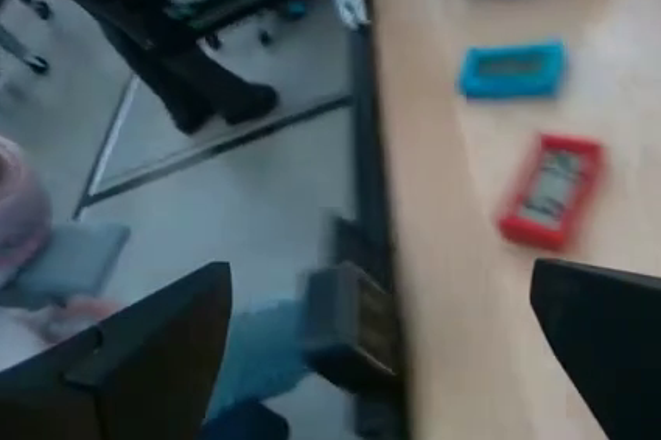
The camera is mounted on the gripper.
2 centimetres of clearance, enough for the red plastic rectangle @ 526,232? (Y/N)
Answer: N
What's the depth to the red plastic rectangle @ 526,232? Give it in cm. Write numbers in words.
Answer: twenty-five centimetres
